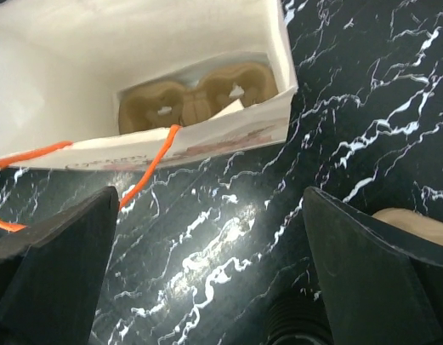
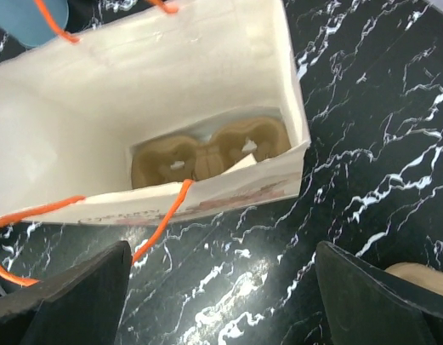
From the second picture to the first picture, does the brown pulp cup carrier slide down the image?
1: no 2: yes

1: no

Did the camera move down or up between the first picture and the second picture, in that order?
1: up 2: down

1: up

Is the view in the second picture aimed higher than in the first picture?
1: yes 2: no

1: yes

